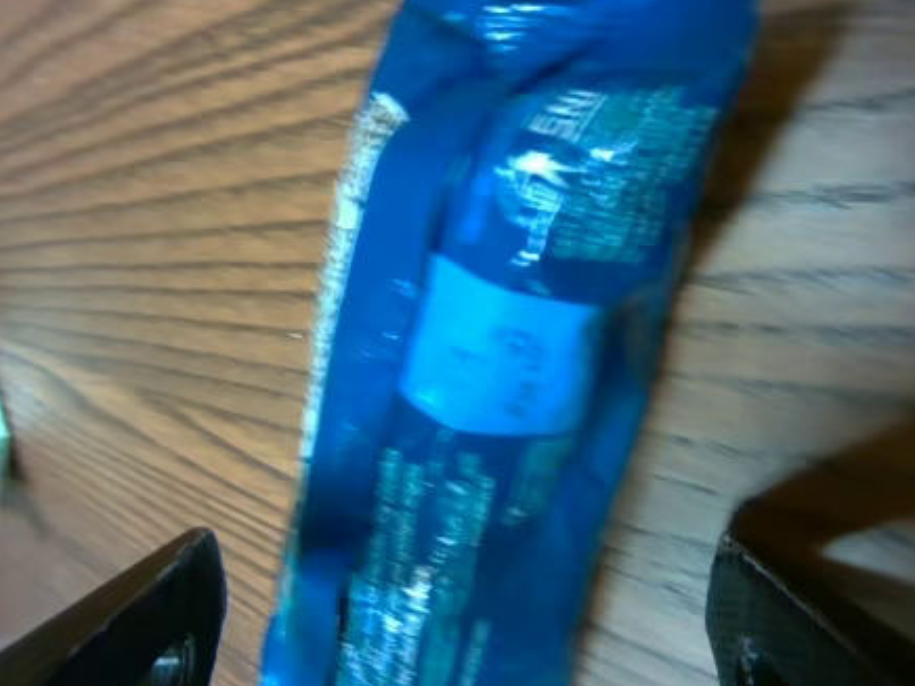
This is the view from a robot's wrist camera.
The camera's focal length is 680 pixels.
[request] The packet at <515, 290> closer than 9 centimetres to the fingertips? (Y/N)
[reply] Y
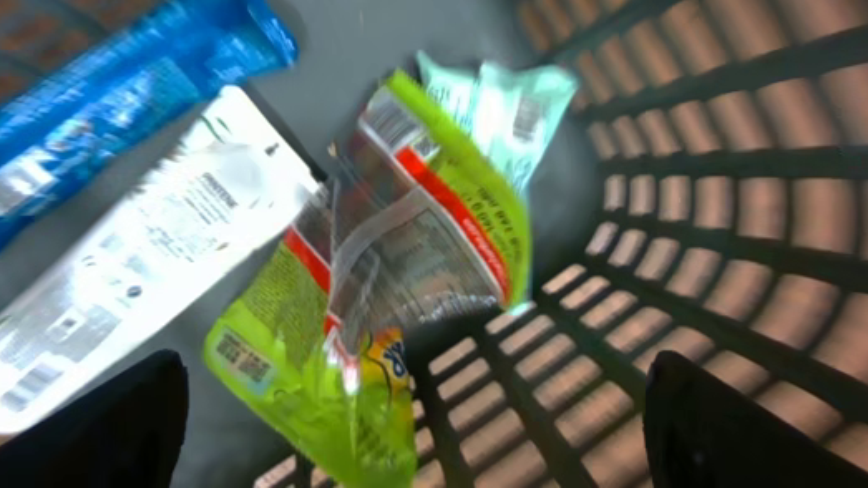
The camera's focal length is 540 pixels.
[request] The blue packet at <2, 170> closer than 10 centimetres to the fingertips? (Y/N)
[reply] N
